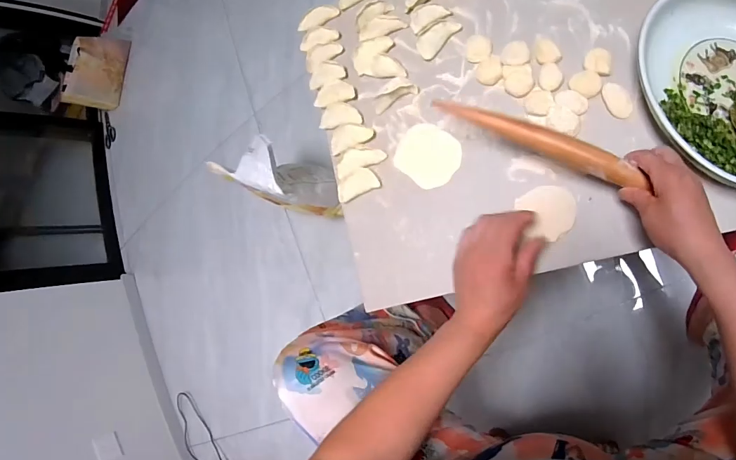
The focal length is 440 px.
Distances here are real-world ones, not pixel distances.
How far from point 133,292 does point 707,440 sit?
5.738ft

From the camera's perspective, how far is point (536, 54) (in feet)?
1.545

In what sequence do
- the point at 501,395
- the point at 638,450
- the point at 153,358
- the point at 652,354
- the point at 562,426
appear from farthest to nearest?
the point at 153,358 → the point at 501,395 → the point at 562,426 → the point at 652,354 → the point at 638,450

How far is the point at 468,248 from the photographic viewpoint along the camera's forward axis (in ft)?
1.437

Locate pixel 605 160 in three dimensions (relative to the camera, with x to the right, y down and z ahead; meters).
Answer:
(0.226, -0.077, 0.375)

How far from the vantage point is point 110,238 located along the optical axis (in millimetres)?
1538

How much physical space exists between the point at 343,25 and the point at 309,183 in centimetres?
30.9

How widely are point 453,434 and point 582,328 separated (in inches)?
15.30

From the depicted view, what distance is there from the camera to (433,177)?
532mm

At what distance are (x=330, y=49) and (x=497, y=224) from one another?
374mm

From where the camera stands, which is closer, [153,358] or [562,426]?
[562,426]

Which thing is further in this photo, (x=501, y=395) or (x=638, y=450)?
(x=501, y=395)

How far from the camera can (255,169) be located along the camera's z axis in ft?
2.555

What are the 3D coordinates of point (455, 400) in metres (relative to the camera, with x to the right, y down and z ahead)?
(0.190, 0.371, 0.885)

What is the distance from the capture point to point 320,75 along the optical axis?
0.611 metres

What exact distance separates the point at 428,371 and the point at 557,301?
487 millimetres

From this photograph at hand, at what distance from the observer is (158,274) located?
143.1 cm

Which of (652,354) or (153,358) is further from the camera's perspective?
(153,358)

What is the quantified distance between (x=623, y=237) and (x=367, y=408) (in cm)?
32.7

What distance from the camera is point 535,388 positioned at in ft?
2.524

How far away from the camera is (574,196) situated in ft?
1.460

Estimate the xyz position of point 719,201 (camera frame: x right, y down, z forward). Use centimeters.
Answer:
(36.2, -5.2, 34.6)

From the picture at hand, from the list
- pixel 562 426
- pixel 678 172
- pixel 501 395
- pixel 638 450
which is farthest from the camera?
pixel 501 395
